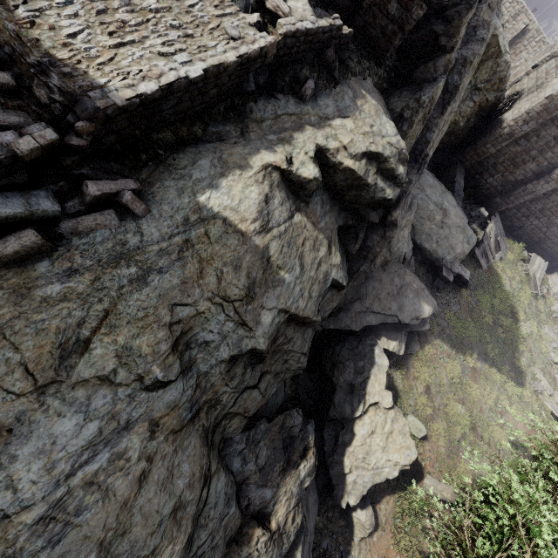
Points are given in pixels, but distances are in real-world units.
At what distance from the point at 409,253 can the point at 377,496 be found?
35.3ft

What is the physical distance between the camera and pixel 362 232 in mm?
8320

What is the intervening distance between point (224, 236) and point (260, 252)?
657 millimetres

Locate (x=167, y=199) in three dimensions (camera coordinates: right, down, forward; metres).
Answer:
(-1.66, -1.19, 4.16)

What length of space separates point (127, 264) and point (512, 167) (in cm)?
2604

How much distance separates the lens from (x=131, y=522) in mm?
3137

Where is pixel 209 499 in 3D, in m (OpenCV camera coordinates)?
(-1.03, 3.27, 4.14)

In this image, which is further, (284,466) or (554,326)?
(554,326)

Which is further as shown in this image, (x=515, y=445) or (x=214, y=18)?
(x=515, y=445)

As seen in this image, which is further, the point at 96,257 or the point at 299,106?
the point at 299,106

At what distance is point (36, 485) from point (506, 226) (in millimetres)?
31164

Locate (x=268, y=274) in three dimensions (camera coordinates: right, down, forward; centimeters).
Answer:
(-17, -8, 475)

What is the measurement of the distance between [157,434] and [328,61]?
25.7 feet

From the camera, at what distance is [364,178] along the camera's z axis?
6609 mm

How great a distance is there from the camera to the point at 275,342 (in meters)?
5.32

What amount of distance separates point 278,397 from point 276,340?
1.65 meters

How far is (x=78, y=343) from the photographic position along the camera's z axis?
3.13 meters

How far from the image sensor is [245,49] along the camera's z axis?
450 centimetres

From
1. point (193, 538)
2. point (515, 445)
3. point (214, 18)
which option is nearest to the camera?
point (193, 538)

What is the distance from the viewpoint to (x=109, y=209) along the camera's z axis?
3.61 m

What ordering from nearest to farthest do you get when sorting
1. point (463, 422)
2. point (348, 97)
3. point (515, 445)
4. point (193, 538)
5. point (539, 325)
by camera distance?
point (193, 538)
point (348, 97)
point (463, 422)
point (515, 445)
point (539, 325)

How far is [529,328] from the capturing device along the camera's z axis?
63.8ft

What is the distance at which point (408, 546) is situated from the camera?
33.4 ft
